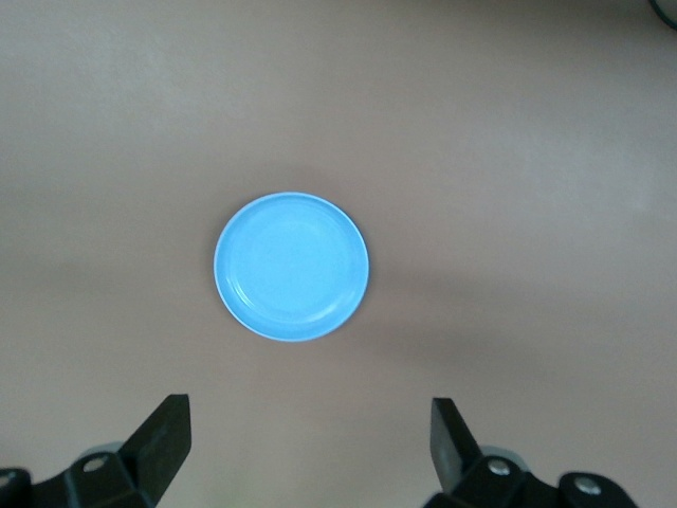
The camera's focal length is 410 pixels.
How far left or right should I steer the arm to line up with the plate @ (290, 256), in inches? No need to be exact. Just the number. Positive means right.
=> -2
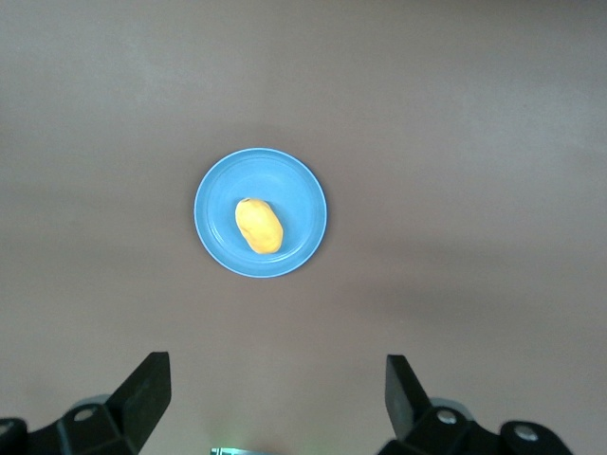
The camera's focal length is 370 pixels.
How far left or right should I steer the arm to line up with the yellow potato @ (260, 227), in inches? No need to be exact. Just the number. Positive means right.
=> -2
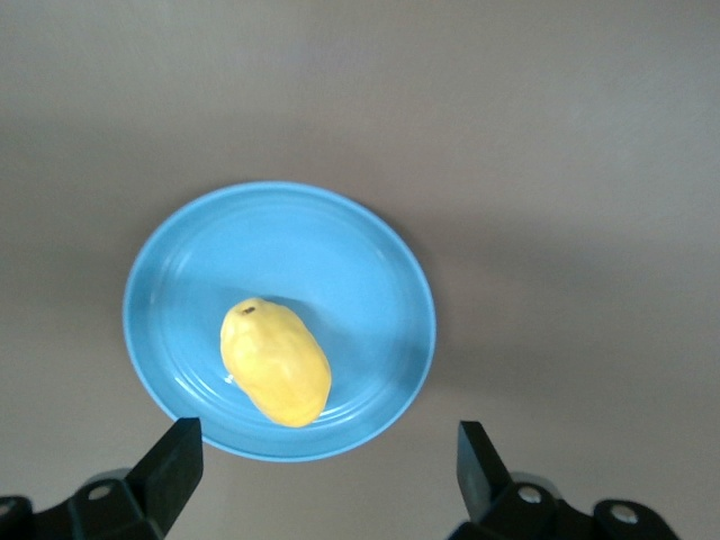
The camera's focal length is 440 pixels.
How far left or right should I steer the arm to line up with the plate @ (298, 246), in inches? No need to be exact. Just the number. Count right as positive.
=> -1
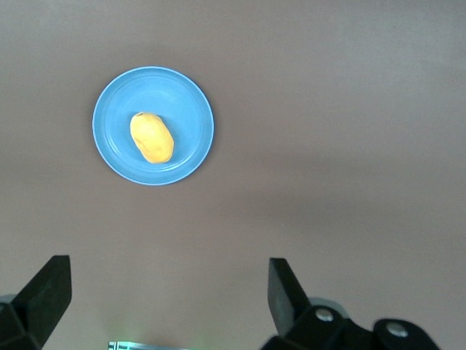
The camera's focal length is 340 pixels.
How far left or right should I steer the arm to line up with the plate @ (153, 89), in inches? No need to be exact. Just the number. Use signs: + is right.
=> -2
